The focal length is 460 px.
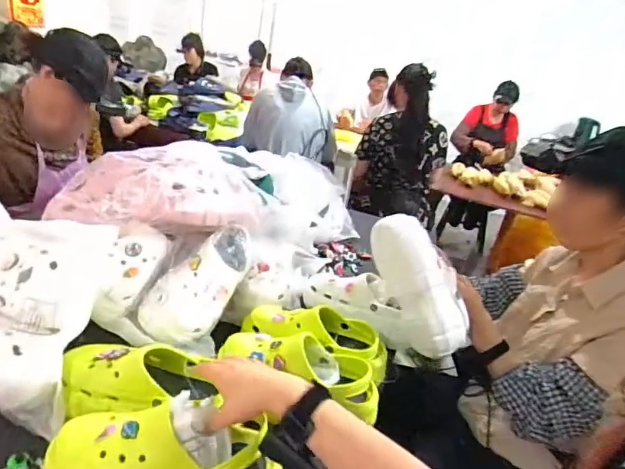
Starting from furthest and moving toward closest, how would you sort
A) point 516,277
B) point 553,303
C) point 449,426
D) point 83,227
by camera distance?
point 449,426
point 516,277
point 553,303
point 83,227

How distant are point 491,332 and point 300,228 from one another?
47.8cm

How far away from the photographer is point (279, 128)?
7.366 feet

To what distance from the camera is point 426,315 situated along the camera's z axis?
76.4cm

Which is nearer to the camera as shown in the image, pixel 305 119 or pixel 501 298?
pixel 501 298

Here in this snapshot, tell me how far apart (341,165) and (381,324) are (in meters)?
0.691

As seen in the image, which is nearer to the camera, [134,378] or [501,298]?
[134,378]

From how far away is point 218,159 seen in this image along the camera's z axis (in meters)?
0.979

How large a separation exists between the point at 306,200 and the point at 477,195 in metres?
1.929

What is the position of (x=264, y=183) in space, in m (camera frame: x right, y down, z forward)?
(-0.105, -0.110, 1.006)

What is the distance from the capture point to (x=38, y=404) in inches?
23.17

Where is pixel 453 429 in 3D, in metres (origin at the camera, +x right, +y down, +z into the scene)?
(0.400, 0.552, 1.308)

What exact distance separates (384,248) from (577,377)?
405 millimetres

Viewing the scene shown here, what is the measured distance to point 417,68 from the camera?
7.183 feet

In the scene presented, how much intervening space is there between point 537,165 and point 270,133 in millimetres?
1603

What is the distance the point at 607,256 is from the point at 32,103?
147.4 cm

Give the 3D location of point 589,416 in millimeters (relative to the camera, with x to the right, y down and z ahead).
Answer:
(482, 316, 801)

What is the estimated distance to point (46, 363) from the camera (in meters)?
0.600

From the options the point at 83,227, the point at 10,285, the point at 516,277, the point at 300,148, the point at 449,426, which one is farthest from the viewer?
the point at 300,148

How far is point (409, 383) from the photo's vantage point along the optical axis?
56.83 inches

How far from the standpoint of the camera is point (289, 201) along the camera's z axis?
110.6 centimetres

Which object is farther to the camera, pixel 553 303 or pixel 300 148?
pixel 300 148

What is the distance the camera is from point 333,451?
1.446ft
